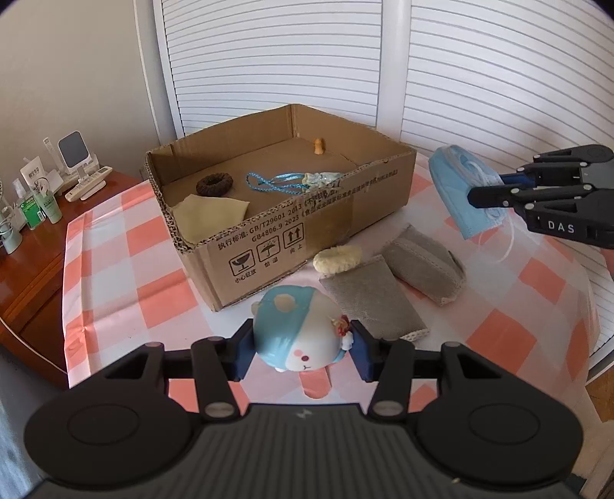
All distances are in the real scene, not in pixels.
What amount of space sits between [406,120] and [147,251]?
0.468 meters

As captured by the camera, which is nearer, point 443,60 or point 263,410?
point 263,410

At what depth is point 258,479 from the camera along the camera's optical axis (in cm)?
3.8

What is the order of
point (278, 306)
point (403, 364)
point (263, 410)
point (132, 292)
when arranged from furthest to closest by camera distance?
point (132, 292)
point (278, 306)
point (403, 364)
point (263, 410)

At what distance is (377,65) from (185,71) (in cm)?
59.2

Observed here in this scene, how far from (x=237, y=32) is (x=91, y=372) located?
73.1 centimetres

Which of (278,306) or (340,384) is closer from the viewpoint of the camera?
(278,306)

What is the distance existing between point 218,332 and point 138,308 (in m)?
0.088

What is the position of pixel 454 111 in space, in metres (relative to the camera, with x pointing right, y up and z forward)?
(0.256, 0.247, 0.394)

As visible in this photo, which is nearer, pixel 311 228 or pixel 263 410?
pixel 263 410

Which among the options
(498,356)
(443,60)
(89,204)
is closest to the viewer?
(498,356)

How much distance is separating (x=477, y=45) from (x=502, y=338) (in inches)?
16.67

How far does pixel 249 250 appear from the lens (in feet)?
0.686

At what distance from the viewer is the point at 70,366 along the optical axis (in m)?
0.190

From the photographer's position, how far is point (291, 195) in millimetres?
310

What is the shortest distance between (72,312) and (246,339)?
9.97 inches

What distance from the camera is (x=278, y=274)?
0.815 ft

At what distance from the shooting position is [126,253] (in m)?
0.288

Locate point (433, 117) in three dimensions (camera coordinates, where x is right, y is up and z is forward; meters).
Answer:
(0.227, 0.243, 0.424)

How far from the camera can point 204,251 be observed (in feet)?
0.606

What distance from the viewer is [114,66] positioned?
587mm

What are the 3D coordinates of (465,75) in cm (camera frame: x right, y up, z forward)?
(26.1, 29.2, 34.0)

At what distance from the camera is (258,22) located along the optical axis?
1.583 feet
